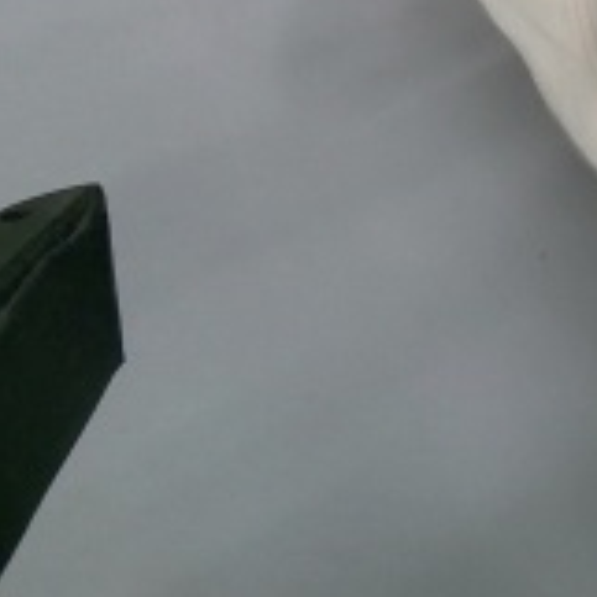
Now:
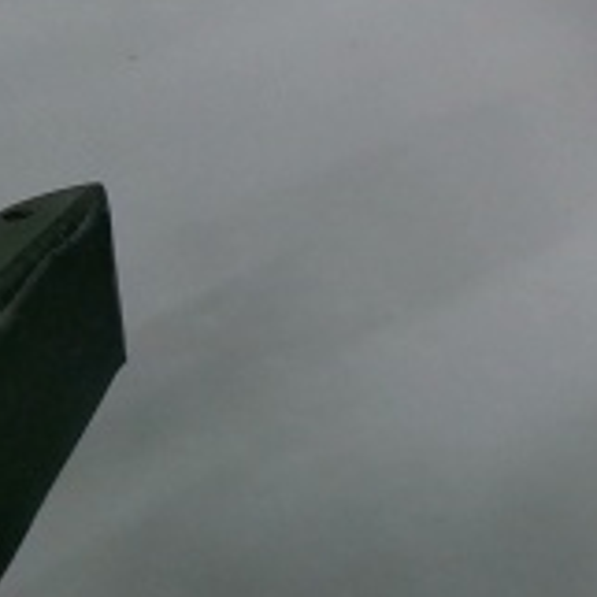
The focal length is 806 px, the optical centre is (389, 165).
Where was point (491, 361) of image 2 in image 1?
out of view
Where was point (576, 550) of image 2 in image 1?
out of view
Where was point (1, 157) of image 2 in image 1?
hidden
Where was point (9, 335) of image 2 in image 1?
on the gripper
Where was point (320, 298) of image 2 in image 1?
out of view
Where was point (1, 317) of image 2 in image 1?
on the gripper
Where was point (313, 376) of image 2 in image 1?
out of view
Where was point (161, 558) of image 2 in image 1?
out of view
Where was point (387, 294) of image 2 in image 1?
out of view
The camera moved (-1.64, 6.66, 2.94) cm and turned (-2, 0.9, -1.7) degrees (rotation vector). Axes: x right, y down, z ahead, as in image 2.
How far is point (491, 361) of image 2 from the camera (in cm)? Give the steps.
Match in image 1: out of view, so can't triangulate
Estimated depth: about 14.1 cm
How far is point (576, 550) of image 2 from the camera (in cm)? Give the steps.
Match in image 1: out of view, so can't triangulate
Estimated depth: about 13.4 cm
